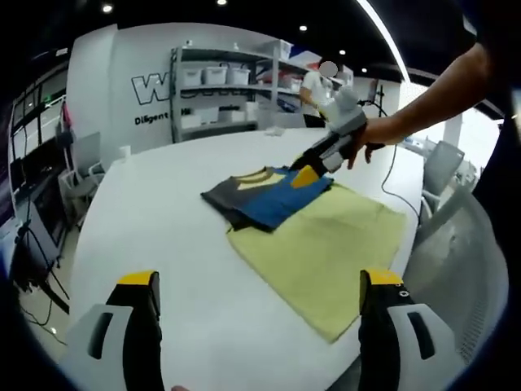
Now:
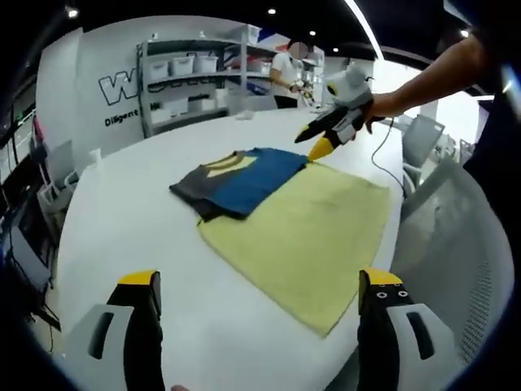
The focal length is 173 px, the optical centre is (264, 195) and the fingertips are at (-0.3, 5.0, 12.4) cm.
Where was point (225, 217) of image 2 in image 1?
[253, 228]
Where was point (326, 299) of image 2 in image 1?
[338, 308]
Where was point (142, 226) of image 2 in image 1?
[170, 226]
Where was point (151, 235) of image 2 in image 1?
[180, 237]
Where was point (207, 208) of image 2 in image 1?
[237, 217]
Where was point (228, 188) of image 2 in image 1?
[258, 202]
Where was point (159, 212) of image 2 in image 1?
[187, 215]
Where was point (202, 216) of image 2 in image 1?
[232, 224]
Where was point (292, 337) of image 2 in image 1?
[303, 340]
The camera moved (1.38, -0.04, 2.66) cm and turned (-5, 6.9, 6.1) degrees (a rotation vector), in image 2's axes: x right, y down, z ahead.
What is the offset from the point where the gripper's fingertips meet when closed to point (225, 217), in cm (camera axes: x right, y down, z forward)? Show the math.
Match in image 1: (253, 228)
Lens distortion: too large to triangulate
Estimated depth ≈ 28.0 cm
Right of the camera ≈ -6.4 cm
Down from the camera ≈ 3.8 cm
Offset = (right, down, depth) - fingertips = (-6.4, 3.8, 28.0) - (-0.3, 5.0, 12.4) = (-6.1, -1.2, 15.6) cm
Would the fingertips close on that exact spot? no
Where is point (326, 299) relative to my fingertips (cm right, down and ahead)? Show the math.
Match in image 1: (338, 308)
Lens distortion: too large to triangulate
Estimated depth ≈ 16.3 cm
Right of the camera ≈ 7.1 cm
Down from the camera ≈ 12.0 cm
Offset = (right, down, depth) - fingertips = (7.1, 12.0, 16.3) - (-0.3, 5.0, 12.4) = (7.4, 7.0, 3.9) cm
Would the fingertips close on that exact spot? no
